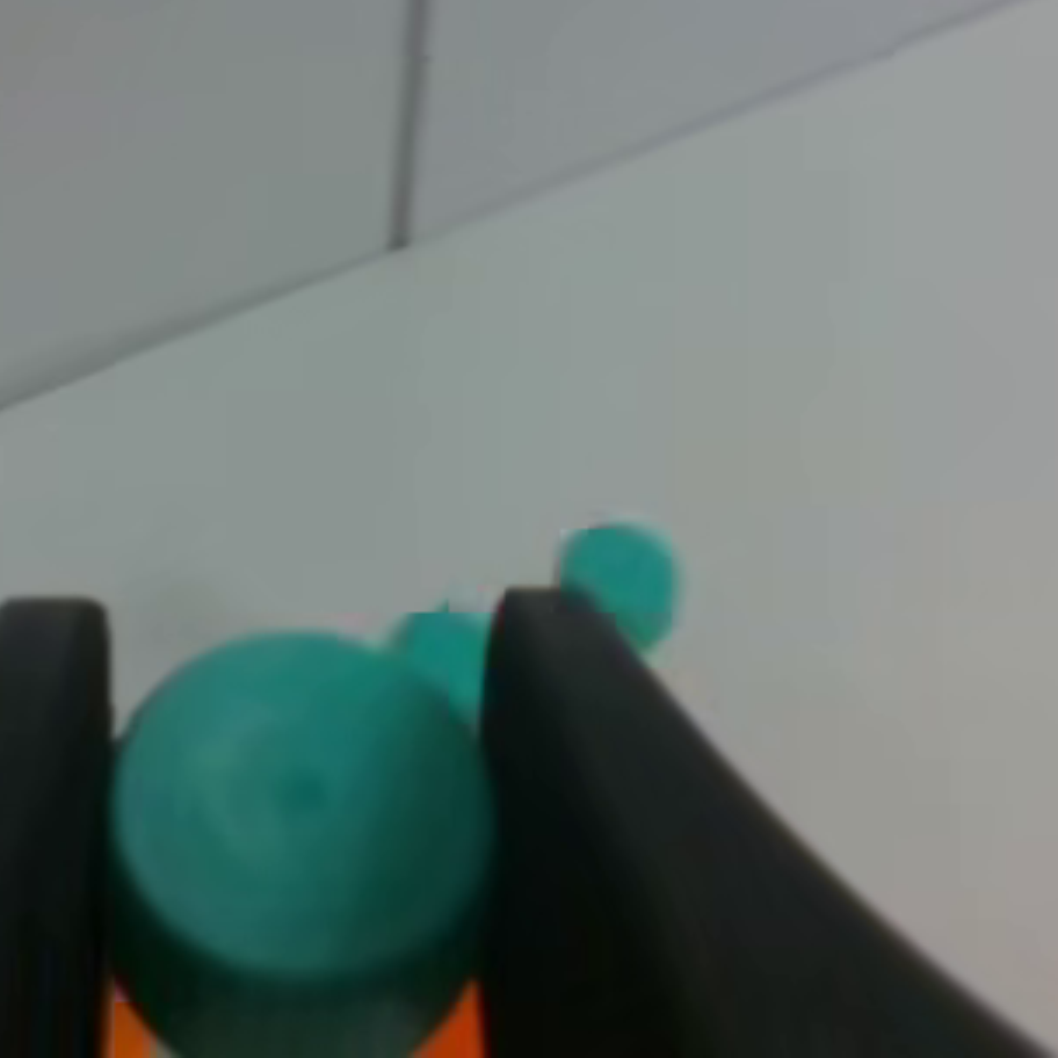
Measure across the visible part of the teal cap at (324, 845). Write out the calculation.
Physical size ≈ 1.9 cm
Edge pixels: (113, 845), (488, 845)
Apparent size = 488 - 113 = 375 px
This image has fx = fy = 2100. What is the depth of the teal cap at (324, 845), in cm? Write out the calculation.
Depth = focal length * physical size / apparent size = 2100 * 1.9 / 375 = 10.6 cm
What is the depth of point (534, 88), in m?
0.634
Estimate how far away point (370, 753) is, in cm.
11.1
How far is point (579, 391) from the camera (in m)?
0.609
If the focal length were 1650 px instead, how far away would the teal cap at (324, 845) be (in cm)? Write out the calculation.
Depth = focal length * physical size / apparent size = 1650 * 1.9 / 375 = 8.4 cm
